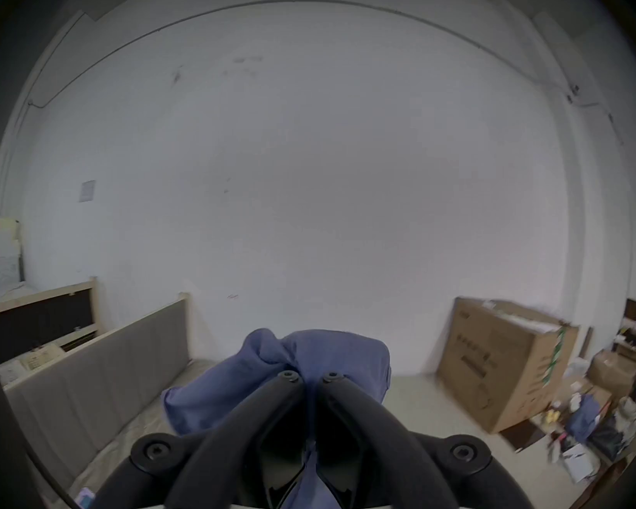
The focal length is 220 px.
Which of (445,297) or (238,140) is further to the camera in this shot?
(445,297)

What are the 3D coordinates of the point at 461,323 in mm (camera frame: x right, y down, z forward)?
(799, 372, 1011)

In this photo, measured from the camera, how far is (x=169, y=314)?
2.719 ft

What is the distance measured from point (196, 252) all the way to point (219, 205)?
270mm

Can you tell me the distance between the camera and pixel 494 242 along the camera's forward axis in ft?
3.568

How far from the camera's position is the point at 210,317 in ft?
3.432

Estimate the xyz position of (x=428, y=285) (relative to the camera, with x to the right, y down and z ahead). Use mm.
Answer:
(602, 160, 1090)

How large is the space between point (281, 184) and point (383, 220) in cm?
53.1

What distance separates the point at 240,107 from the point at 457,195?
4.256 ft

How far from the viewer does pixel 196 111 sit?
3.193 ft

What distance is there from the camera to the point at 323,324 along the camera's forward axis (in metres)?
1.075

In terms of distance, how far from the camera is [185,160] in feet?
3.265

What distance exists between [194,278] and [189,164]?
0.623 meters

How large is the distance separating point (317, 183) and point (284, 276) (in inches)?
18.99

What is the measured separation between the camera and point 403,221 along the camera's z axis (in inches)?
41.91

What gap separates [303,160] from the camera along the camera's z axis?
3.374 ft

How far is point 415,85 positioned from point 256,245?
1.350 metres

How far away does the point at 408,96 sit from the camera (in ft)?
3.336

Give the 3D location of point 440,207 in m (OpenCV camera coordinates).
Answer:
(0.665, -0.260, 1.066)
